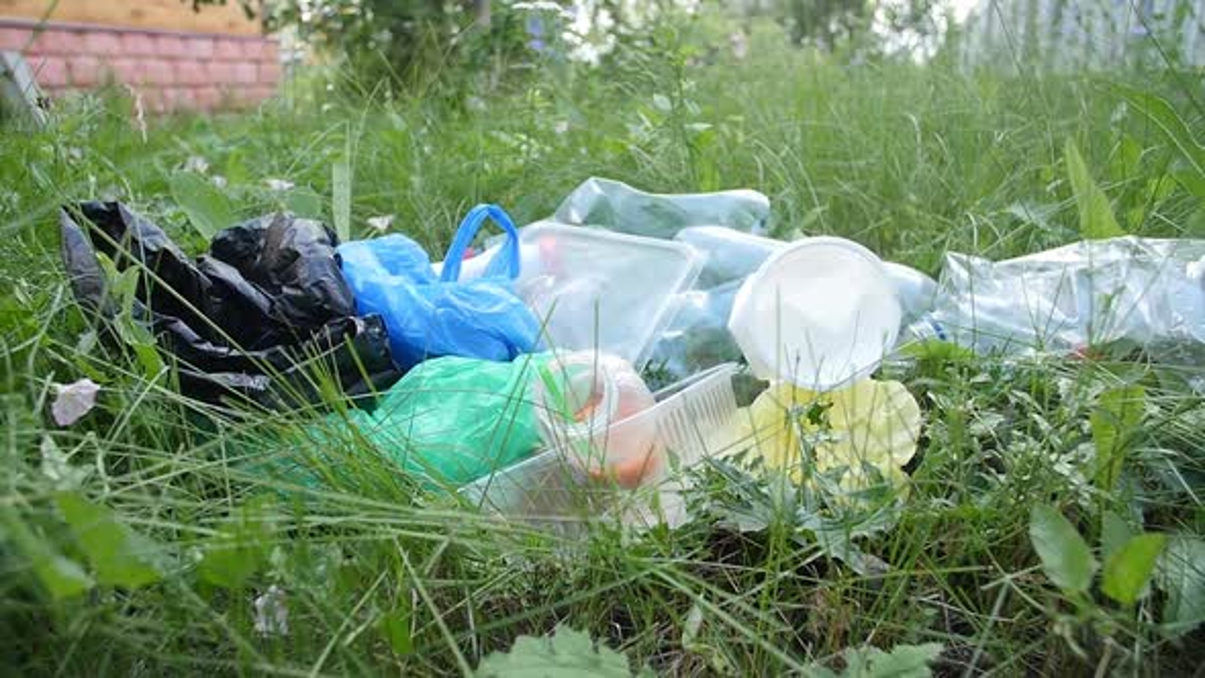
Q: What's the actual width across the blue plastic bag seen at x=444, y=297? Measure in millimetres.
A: 146 mm.
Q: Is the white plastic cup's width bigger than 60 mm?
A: Yes.
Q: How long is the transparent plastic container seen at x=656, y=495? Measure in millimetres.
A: 162 mm.
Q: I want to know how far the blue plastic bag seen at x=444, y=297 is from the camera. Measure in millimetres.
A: 1045 mm.
